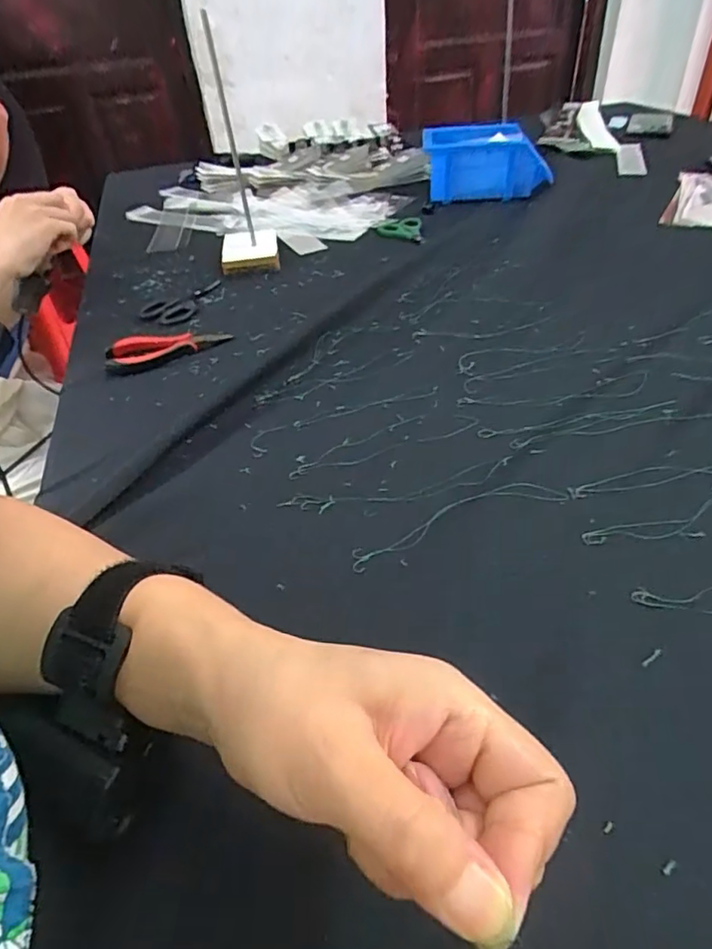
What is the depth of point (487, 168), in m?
0.787
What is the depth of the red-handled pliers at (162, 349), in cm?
55.2
